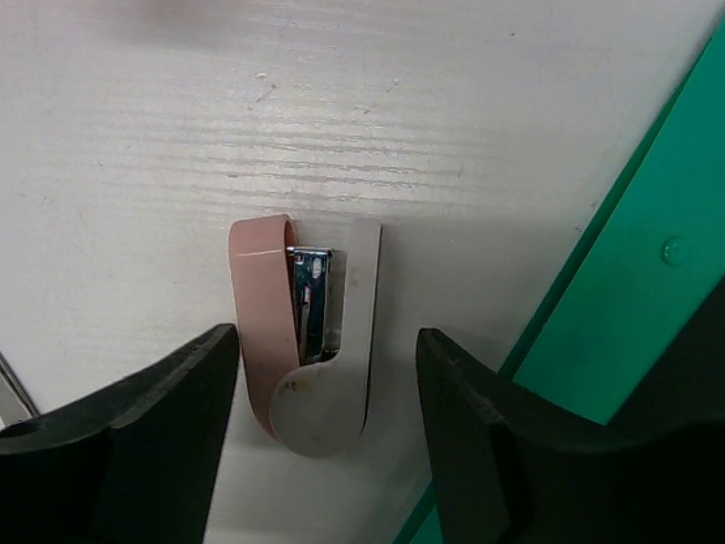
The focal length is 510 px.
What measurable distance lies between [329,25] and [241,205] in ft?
0.196

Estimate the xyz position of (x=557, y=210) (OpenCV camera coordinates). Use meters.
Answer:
(0.059, -0.019, 0.156)

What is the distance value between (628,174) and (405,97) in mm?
68

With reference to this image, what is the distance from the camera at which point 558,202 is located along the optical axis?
156mm

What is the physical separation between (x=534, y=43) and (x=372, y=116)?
0.052m

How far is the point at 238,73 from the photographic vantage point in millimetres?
153

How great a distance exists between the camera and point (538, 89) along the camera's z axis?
0.501 ft

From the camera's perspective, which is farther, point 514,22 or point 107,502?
point 514,22

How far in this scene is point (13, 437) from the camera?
0.067 meters

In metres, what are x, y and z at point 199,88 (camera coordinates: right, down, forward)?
(-0.049, -0.056, 0.153)

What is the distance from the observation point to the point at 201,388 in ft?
0.367

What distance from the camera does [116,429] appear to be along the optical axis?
7.3 cm

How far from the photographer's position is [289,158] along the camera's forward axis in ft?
0.508

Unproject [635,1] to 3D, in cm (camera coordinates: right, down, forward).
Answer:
(7.9, -7.9, 15.1)

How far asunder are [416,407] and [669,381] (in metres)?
0.074

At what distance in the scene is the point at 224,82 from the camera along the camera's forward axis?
0.153 m

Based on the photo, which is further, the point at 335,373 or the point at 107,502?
the point at 335,373

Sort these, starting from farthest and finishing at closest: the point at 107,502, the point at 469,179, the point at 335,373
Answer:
the point at 469,179, the point at 335,373, the point at 107,502

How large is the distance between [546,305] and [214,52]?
12.5 cm

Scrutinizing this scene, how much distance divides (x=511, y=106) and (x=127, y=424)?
0.436ft

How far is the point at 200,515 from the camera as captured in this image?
0.366ft

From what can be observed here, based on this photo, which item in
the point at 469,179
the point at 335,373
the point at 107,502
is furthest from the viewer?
the point at 469,179

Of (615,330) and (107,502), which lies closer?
(107,502)
